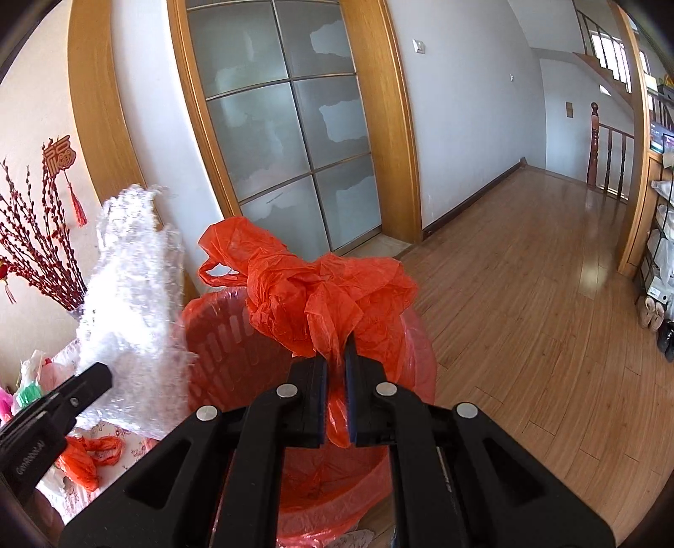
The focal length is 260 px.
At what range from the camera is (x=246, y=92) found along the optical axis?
900mm

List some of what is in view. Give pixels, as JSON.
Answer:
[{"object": "bubble wrap", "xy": [131, 308]}]

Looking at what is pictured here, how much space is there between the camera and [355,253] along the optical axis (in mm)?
1631

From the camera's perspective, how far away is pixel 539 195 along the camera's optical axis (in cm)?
194.5

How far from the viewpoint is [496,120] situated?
1784 millimetres

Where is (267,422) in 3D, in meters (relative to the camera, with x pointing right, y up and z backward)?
(-0.019, -0.041, -0.062)

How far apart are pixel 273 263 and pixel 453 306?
117.3cm

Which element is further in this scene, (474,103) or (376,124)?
(474,103)

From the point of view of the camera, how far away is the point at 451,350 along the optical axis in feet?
3.12

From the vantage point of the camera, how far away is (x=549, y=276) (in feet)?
3.65

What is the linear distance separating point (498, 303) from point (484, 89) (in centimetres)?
181.8

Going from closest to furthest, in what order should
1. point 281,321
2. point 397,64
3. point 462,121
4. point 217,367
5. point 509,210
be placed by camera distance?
point 281,321 < point 217,367 < point 397,64 < point 462,121 < point 509,210

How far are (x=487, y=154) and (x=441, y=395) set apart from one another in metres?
2.05

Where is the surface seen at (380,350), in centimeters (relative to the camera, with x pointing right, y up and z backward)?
(2.2, -3.9, -12.7)

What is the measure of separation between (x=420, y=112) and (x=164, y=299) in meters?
1.51

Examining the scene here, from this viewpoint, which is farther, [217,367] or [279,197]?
[279,197]

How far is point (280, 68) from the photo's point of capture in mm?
928

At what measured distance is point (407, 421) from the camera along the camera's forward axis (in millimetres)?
62
